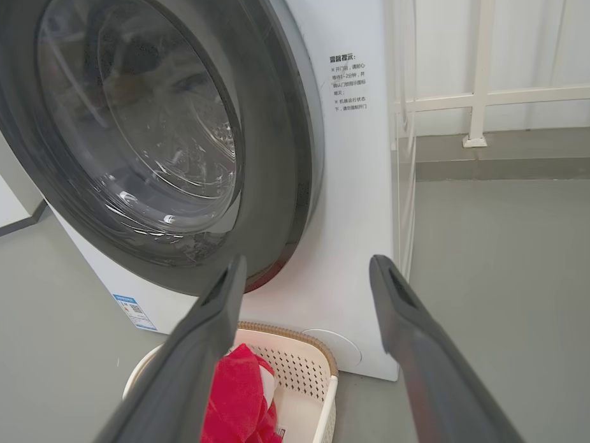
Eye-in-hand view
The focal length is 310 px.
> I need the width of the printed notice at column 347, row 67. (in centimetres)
3.1 cm
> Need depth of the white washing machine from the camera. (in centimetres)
46.5 cm
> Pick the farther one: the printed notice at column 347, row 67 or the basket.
The basket
